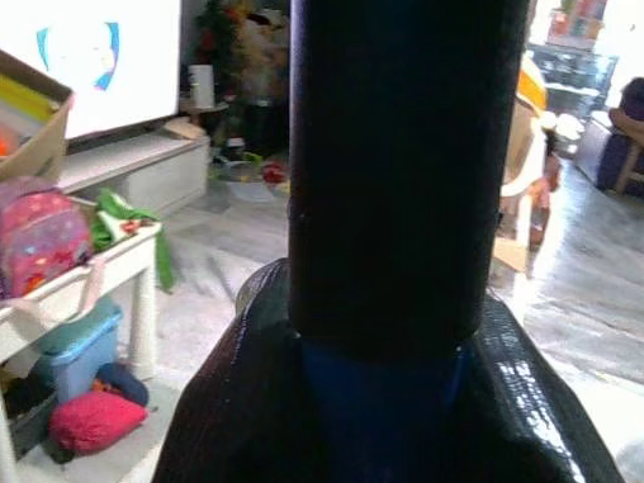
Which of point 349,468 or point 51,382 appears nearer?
point 349,468

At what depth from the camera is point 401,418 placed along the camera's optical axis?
0.204ft

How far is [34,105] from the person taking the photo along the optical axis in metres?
1.040

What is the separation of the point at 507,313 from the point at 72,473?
3.830 ft

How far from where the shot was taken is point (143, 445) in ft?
3.597

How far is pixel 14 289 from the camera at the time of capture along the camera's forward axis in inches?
32.25

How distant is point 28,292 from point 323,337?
92.3 cm

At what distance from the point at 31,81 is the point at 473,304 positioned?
3.960ft

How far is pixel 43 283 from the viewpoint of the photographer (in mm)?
866

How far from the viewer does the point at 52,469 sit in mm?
1011

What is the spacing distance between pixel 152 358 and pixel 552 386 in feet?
4.313

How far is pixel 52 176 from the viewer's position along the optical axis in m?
1.142

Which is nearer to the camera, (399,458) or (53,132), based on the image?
(399,458)

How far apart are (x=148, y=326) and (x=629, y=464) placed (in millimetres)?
1206

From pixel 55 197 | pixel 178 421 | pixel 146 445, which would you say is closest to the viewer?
pixel 178 421

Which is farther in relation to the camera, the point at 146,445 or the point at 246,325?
the point at 146,445

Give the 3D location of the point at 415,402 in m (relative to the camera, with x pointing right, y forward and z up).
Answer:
(0.011, 0.062, -0.019)

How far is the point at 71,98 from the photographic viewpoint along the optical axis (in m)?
1.050

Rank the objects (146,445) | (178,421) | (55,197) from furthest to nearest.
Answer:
(146,445), (55,197), (178,421)

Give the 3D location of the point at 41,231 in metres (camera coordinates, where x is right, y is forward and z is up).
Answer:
(-0.478, 0.861, 0.017)

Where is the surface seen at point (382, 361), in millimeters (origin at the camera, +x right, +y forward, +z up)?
(7, 59, -14)

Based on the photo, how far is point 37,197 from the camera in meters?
0.883
